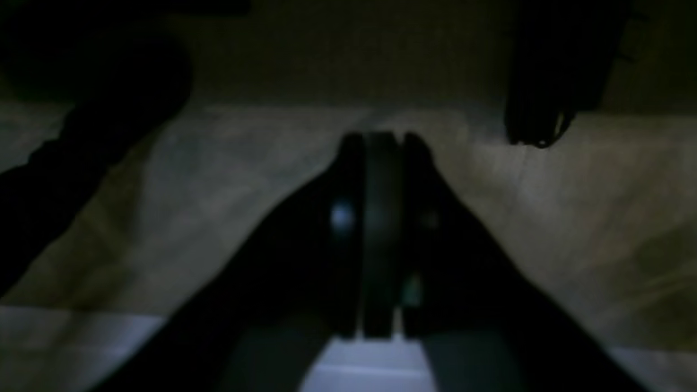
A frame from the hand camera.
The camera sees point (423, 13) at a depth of 641 millimetres.
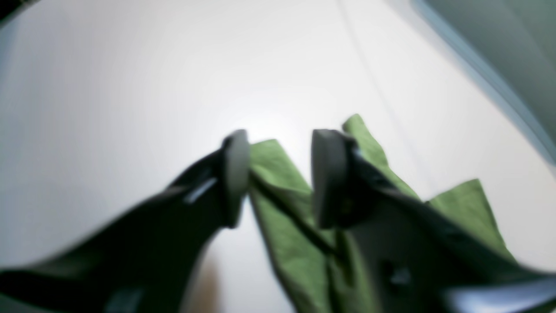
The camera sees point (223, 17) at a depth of 297 millimetres.
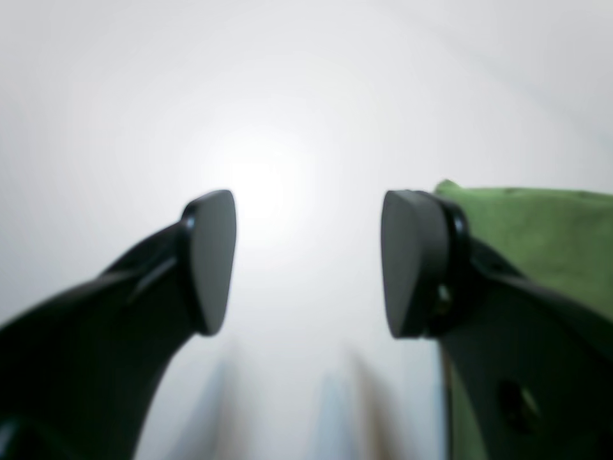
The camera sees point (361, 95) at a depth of 240 millimetres.
